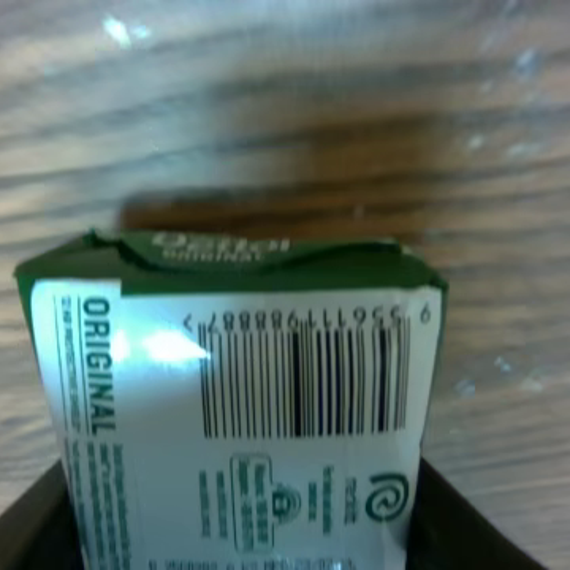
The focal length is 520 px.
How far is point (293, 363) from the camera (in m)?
0.061
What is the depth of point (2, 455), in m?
0.119
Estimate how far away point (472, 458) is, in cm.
11.0
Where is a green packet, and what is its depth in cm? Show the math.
Pixel: (238, 350)
Endpoints: (48, 400), (426, 400)
Apparent size = 426 - 48 = 378 px
Real size ≈ 4.7 cm
Distance = focal length * real size / apparent size = 520 * 4.7 / 378 = 6.5 cm
